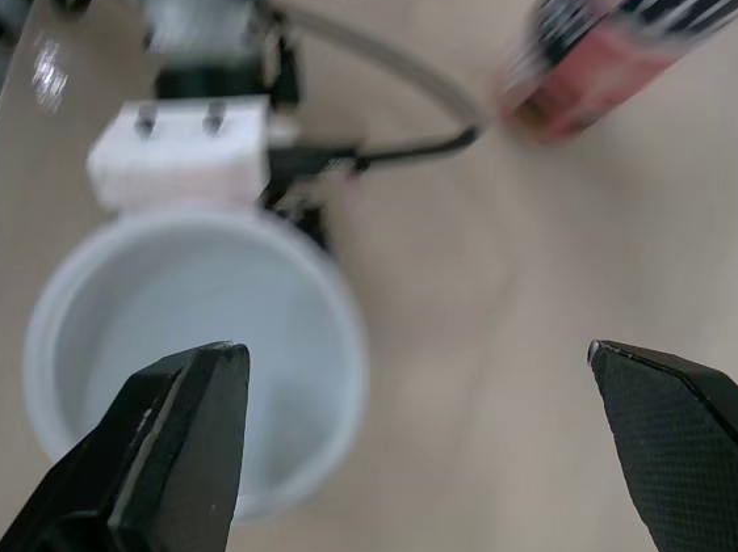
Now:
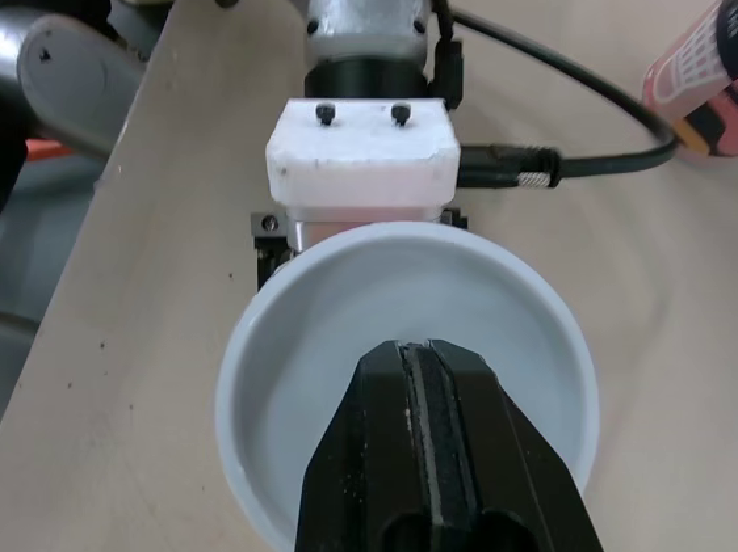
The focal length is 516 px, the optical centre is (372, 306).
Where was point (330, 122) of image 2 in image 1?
[151, 129]
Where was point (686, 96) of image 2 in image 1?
[515, 89]
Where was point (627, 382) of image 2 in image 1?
[486, 346]
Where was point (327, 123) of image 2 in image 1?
[149, 131]
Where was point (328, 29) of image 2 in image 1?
[164, 42]
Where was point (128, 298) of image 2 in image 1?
[3, 304]
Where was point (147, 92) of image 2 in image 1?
[6, 100]
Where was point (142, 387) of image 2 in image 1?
[26, 389]
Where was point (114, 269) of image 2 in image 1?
out of view
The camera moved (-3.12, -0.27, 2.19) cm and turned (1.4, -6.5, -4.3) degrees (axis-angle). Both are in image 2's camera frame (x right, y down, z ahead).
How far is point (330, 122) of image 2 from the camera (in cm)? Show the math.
Match in image 1: (151, 129)
Lens distortion: small
Corrected for the turn = (151, 129) rotated by (-1.4, 6.5, 4.3) degrees = (231, 136)
Shift in x = 231 - 330 = -99 px
Pixels from centre = 231 - 372 = -141 px
Depth = (focal length * move right - pixels from centre * move ahead) / shift = (516 * (-3.12) - (-141) * 2.19) / (-99) = (-1609.92 - (-308.79)) / (-99) = -1301.13 / (-99) = 13.1 cm
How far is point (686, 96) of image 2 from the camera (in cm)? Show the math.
Match in image 1: (515, 89)
Lens distortion: small
Corrected for the turn = (515, 89) rotated by (-1.4, 6.5, 4.3) degrees = (595, 109)
Shift in x = 595 - 686 = -91 px
Pixels from centre = 595 - 372 = 223 px
Depth = (focal length * move right - pixels from centre * move ahead) / shift = (516 * (-3.12) - 223 * 2.19) / (-91) = (-1609.92 - 488.37) / (-91) = -2098.29 / (-91) = 23.1 cm
